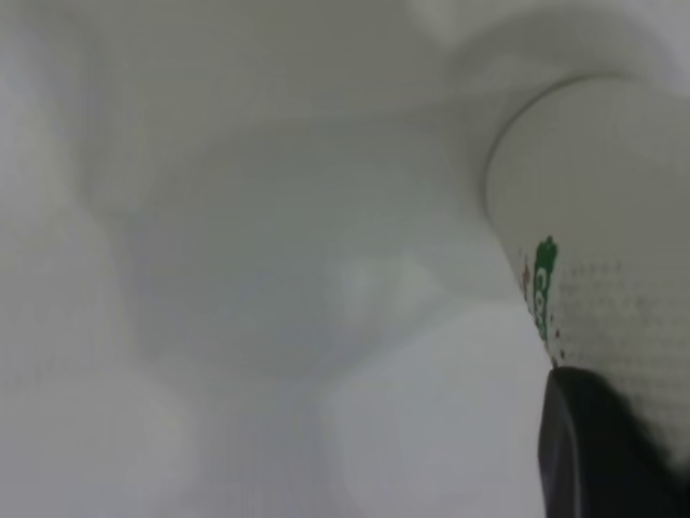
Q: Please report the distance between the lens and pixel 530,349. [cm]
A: 24.1
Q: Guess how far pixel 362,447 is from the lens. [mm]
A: 255
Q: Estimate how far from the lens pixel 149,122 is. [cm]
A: 18.6
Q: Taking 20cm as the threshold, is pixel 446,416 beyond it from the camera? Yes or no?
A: yes
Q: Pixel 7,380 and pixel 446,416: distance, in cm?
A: 15.5
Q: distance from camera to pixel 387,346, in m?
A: 0.233
